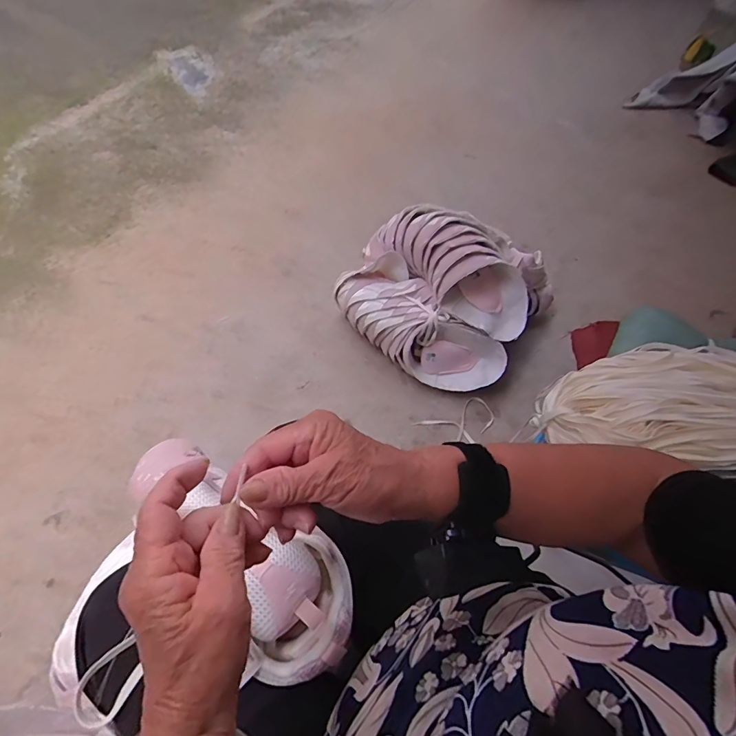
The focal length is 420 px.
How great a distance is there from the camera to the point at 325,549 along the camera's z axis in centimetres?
38.2

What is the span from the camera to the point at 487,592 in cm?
35.3

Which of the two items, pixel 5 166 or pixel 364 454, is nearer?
pixel 364 454

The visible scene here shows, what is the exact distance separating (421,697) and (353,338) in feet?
2.782

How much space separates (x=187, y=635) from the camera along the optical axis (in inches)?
7.76

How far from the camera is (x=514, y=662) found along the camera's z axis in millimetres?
256

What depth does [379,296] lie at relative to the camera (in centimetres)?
95.0

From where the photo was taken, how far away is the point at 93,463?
2.832 ft

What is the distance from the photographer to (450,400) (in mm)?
974

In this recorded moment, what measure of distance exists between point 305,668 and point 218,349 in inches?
31.98

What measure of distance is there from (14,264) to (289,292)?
2.509ft

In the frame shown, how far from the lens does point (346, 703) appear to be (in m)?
0.342

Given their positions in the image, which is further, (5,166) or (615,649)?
(5,166)

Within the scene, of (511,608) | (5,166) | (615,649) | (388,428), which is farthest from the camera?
(5,166)

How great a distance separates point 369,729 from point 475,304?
78.2 centimetres

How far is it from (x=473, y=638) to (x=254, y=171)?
4.897 ft

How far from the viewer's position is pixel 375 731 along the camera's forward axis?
298 mm

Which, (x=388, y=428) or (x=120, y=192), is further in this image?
(x=120, y=192)

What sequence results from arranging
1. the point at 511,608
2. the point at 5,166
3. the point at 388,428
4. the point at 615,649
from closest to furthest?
the point at 615,649 < the point at 511,608 < the point at 388,428 < the point at 5,166

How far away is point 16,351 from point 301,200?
0.887 metres

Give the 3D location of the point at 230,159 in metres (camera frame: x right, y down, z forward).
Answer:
(-0.472, -0.718, 1.451)

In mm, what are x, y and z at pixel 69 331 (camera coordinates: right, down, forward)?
(-744, -90, 1052)

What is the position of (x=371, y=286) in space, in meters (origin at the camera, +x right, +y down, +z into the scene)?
(0.007, -0.186, 0.961)
